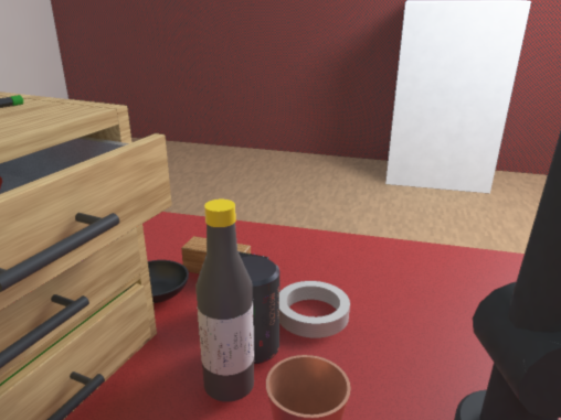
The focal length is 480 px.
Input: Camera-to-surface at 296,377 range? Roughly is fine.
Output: about 499 mm
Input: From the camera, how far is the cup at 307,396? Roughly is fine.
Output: about 506 mm
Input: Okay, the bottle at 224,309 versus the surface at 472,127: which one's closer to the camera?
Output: the bottle at 224,309
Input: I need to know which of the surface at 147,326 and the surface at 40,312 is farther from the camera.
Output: the surface at 147,326
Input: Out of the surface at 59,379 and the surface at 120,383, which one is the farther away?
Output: the surface at 120,383
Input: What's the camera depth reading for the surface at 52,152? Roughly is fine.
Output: about 545 mm
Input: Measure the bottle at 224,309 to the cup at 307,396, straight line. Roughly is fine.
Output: about 131 mm
